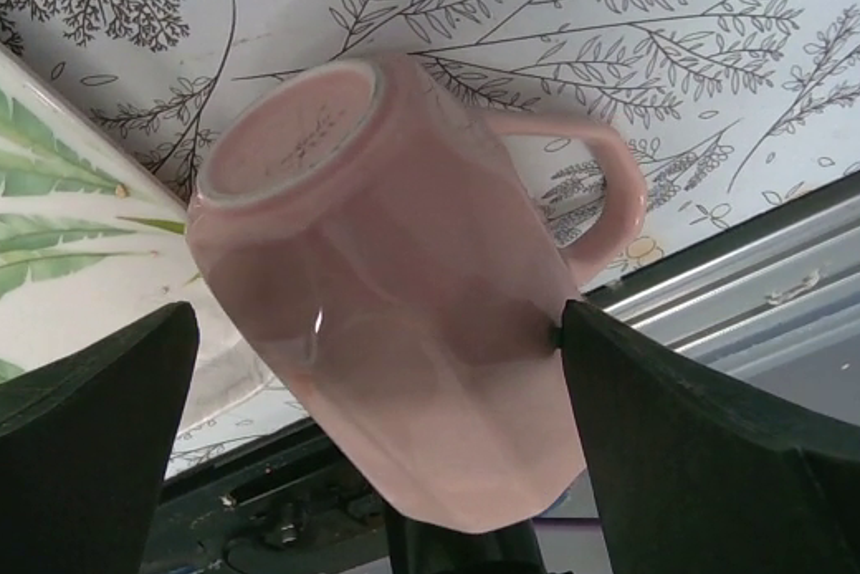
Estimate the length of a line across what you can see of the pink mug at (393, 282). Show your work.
True size ≈ 8.2 cm
Edges: (189, 227), (549, 325)
Size in pixels = √((549 - 189)² + (325 - 227)²) = 373 px
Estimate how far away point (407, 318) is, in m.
0.129
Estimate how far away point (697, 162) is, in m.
0.208
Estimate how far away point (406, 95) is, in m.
0.132
